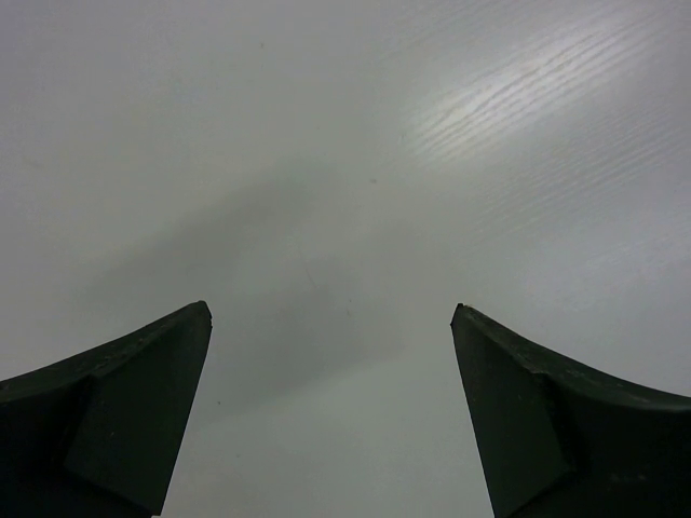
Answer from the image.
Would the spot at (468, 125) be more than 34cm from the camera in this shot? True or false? false
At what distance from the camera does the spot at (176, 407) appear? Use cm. 12cm
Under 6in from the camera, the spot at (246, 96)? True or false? false
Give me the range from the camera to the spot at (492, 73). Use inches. 10in
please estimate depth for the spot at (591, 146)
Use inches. 10in
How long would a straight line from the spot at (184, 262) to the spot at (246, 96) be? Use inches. 5in
